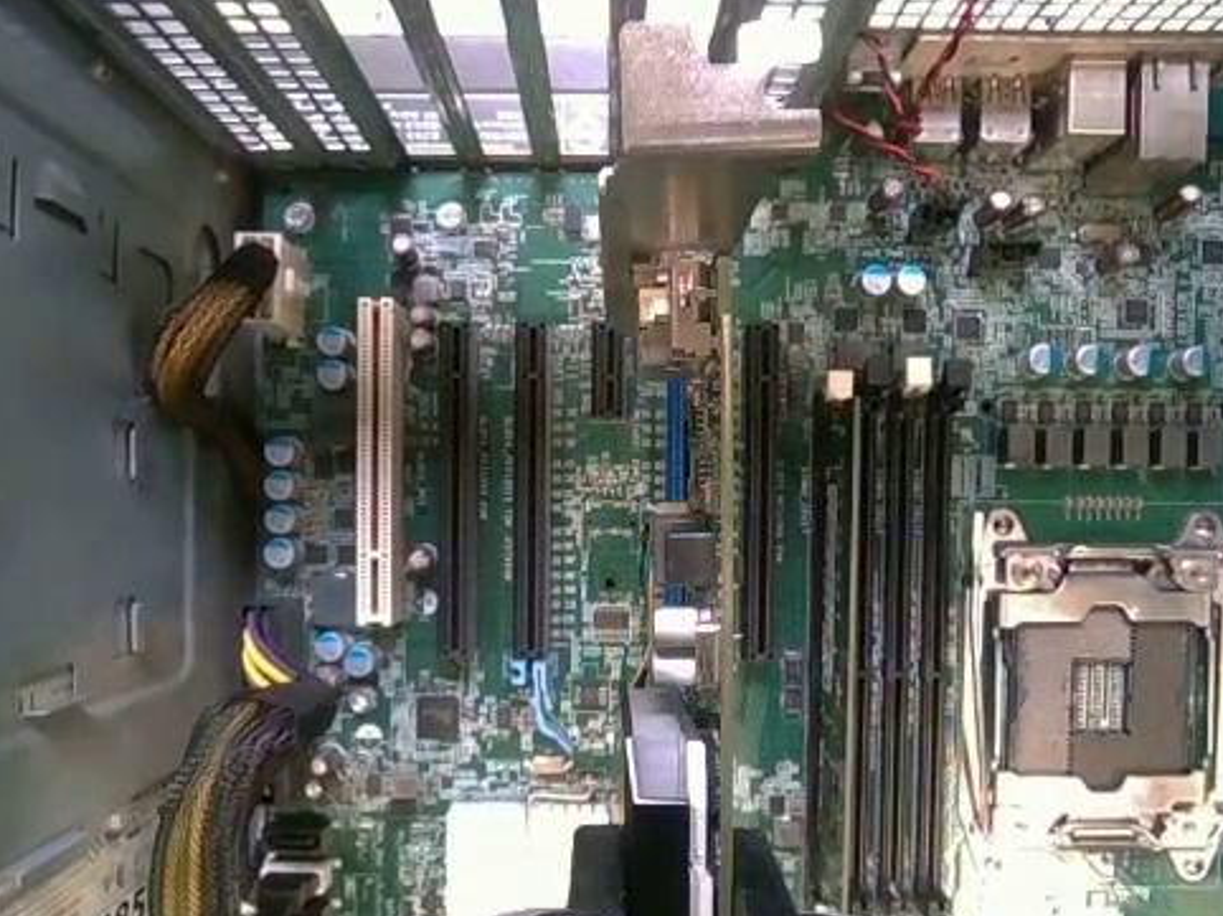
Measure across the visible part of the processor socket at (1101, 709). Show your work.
True size ~ 8.3 cm
Edges: (1099, 849), (1104, 548)
Size in the image = sqrt((1104 - 1099)**2 + (849 - 548)**2) = 301 px
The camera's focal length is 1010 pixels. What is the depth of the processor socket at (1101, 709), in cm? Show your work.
Depth = focal length * true size / size in the image = 1010 * 8.3 / 301 = 27.9 cm
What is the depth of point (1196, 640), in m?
0.27
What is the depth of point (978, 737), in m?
0.27
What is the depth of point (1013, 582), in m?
0.27
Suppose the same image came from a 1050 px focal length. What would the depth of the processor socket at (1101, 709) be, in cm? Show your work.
Depth = focal length * true size / size in the image = 1050 * 8.3 / 301 = 29.0 cm
